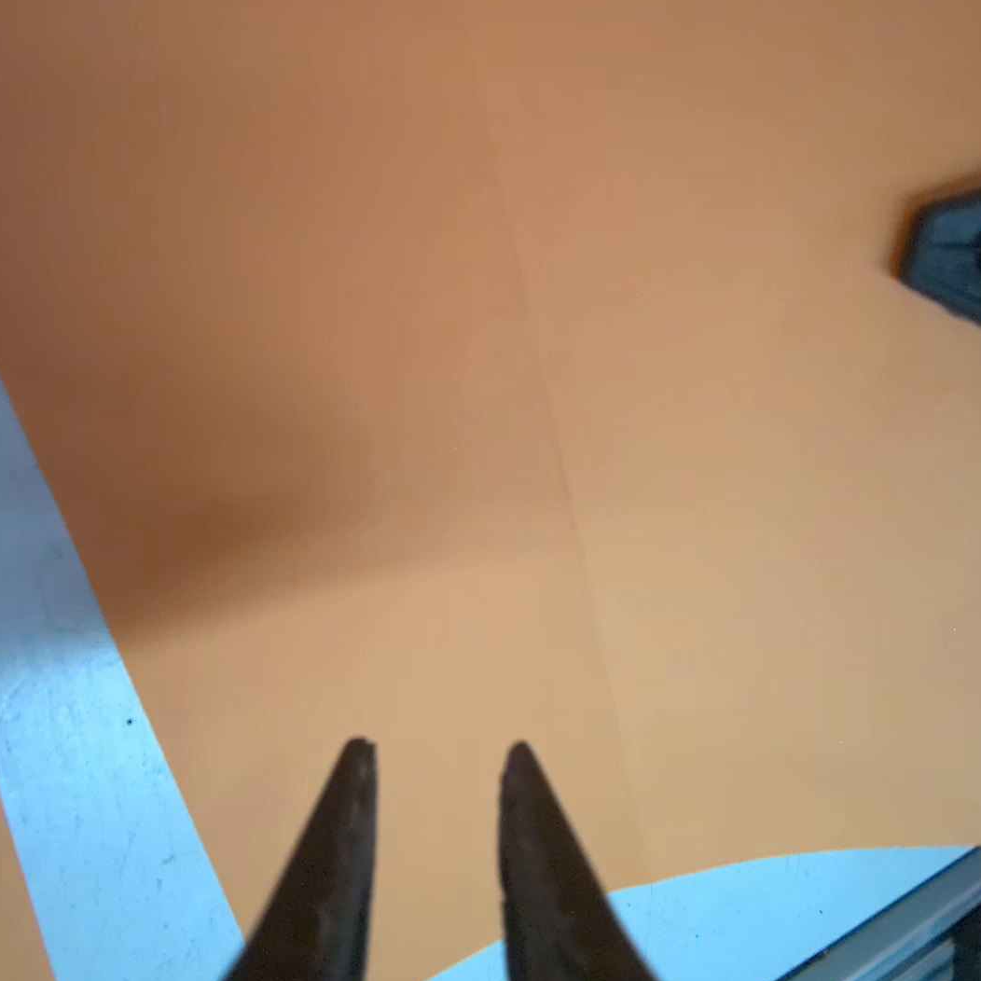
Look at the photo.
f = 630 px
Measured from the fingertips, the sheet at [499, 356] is 7.9 cm away.
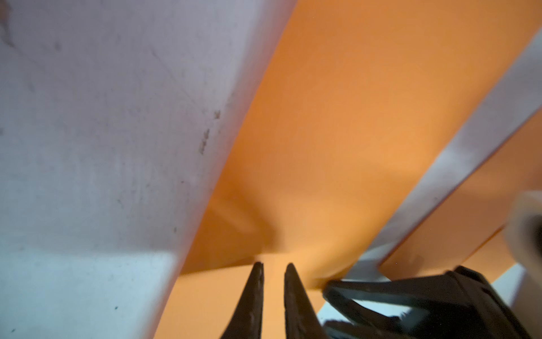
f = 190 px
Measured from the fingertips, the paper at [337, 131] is 7.2 cm away.
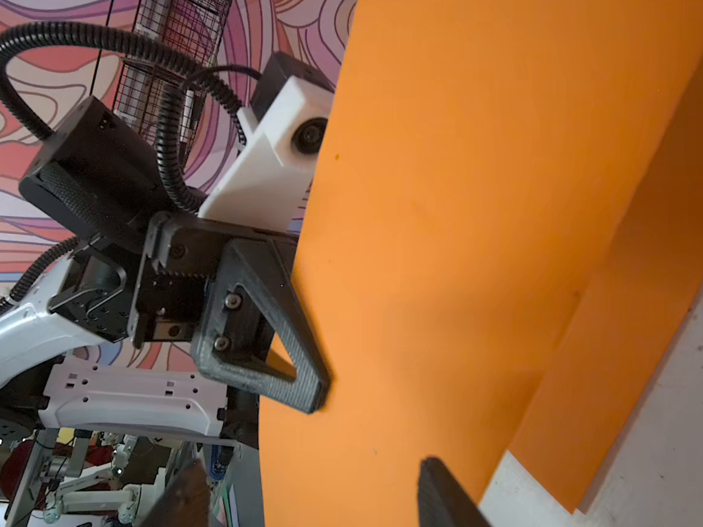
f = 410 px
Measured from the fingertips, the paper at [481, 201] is 7.4 cm away.
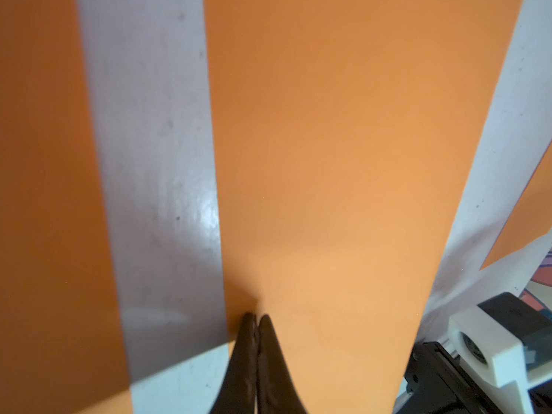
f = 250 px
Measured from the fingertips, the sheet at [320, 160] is 6.4 cm away.
